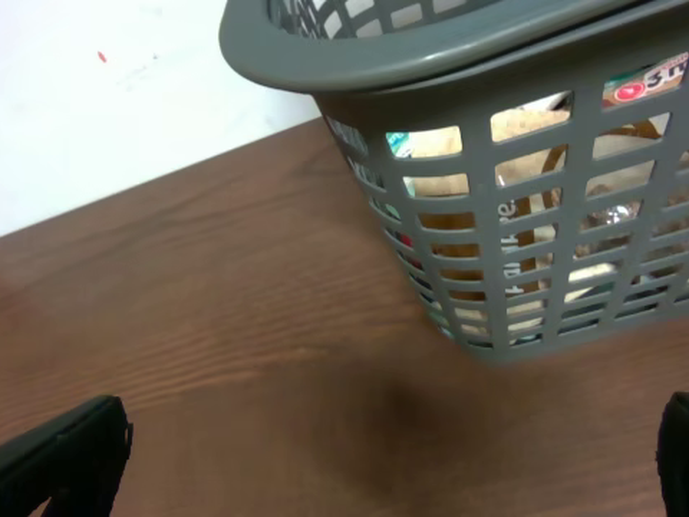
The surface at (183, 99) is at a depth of 58.6 centimeters.
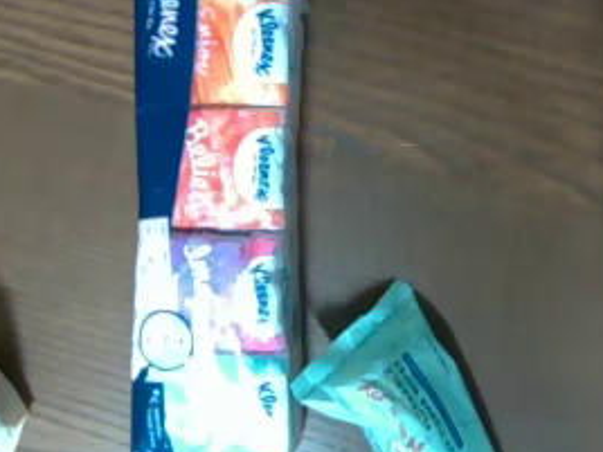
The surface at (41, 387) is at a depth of 39.1 centimeters.
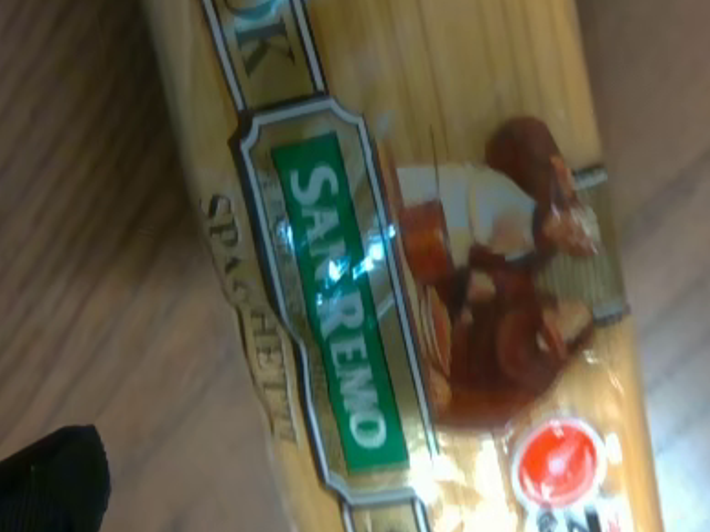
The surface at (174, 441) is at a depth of 15.7 centimeters.
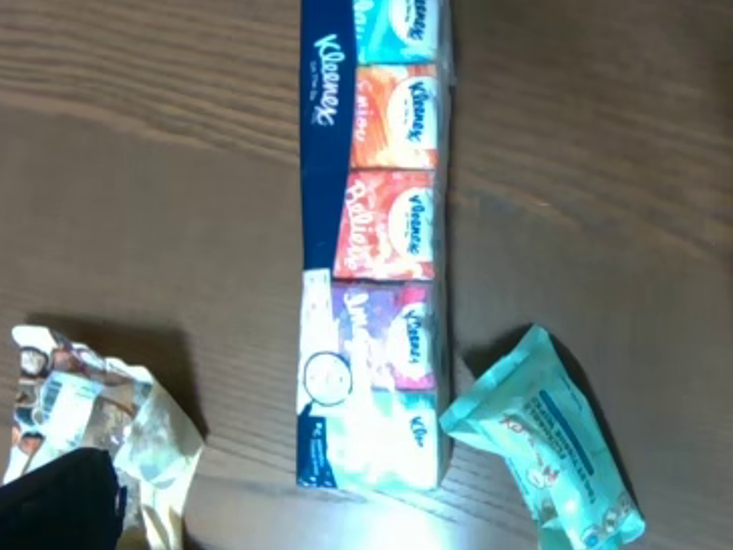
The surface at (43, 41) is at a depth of 42.1 centimeters.
